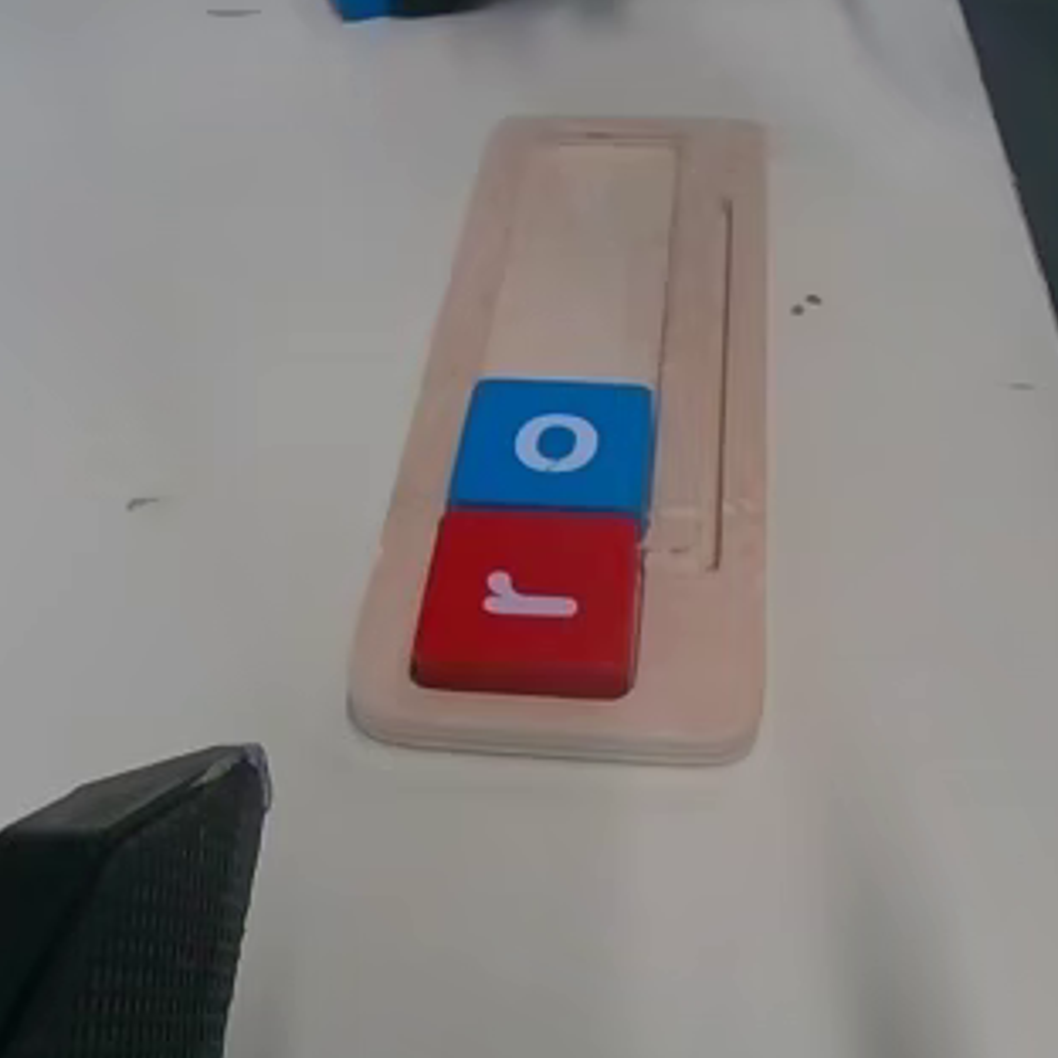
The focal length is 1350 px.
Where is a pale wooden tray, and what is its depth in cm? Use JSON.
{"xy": [608, 256], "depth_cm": 26.6}
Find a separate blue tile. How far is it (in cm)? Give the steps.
Pixel: (551, 442)
Edge pixels: (463, 439), (653, 453)
Span in pixels = √((653 − 463)² + (453 − 439)²) = 191 px
True span ≈ 3.1 cm
Distance = focal length × true span / span in pixels = 1350 × 3.1 / 191 = 21.9 cm
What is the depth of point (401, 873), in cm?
18.0
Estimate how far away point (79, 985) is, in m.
0.070
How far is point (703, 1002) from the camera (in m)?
0.167
